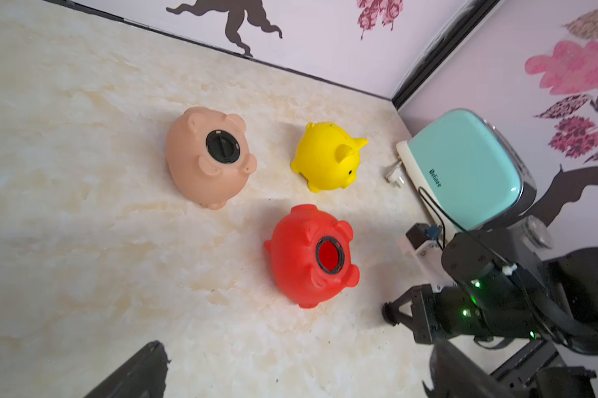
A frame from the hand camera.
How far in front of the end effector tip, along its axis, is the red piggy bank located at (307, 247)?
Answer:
19.7 cm
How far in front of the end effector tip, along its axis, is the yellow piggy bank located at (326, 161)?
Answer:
37.1 cm
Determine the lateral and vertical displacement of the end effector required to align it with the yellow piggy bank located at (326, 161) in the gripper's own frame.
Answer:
5.2 cm right and 6.2 cm down
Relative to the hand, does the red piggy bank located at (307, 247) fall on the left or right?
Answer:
right
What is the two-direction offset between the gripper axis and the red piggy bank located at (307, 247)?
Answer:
1.4 cm right and 9.8 cm down
